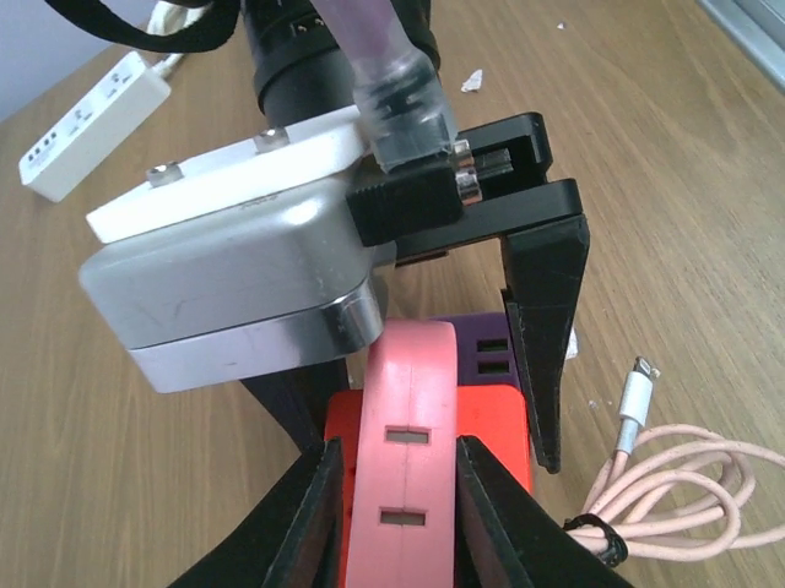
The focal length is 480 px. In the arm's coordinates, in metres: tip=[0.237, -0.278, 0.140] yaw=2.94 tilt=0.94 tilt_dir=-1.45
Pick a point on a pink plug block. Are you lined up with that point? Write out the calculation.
Pink plug block: pixel (401, 544)
Where the gripper would land if lowered straight down: (394, 471)
Error right in the image ≈ 0.005 m
Error up in the image ≈ -0.012 m
Image right, in the arm's axes = (cos(yaw), sin(yaw)) = (cos(2.94), sin(2.94)) = (-0.980, 0.200)
Image up, in the arm's axes = (-sin(yaw), cos(yaw)) = (-0.200, -0.980)
Move = error right · image right + error up · image up = 0.005 · (-0.980, 0.200) + (-0.012) · (-0.200, -0.980) = (-0.002, 0.013) m
Target = tip + move = (0.237, -0.278) + (-0.002, 0.013) = (0.235, -0.265) m
Length of the move = √((-0.002)² + 0.013²) = 0.013 m
Lined up (within 0.02 m)? 0.013 < 0.02, so yes
